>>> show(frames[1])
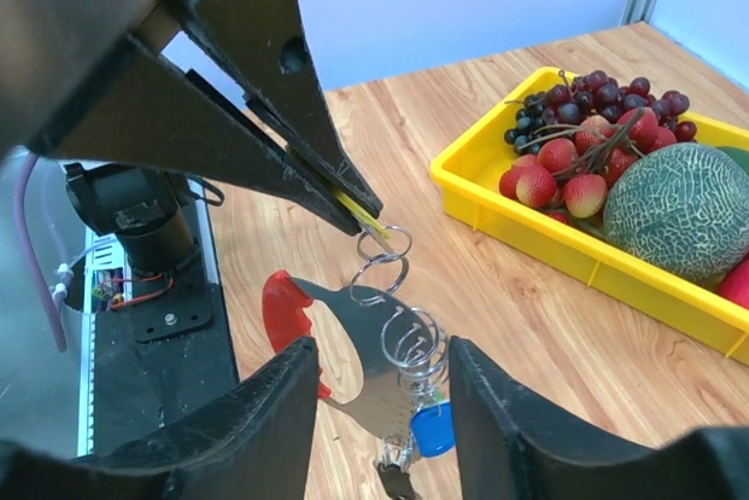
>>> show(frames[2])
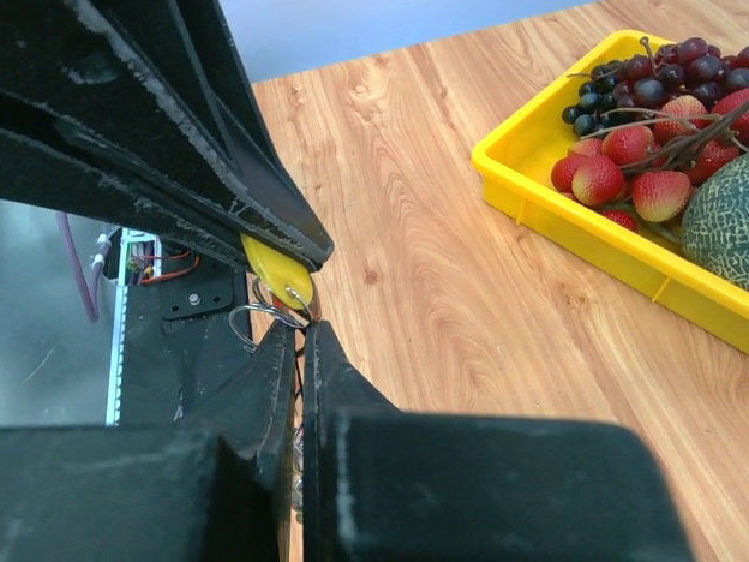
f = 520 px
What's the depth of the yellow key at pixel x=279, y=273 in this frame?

4.8 inches.

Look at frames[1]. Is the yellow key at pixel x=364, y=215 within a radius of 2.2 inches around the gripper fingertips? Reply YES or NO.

YES.

